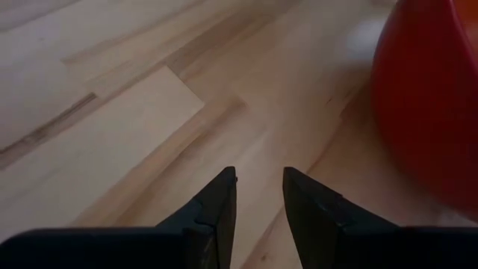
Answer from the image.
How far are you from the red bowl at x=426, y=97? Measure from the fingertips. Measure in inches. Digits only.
4.6
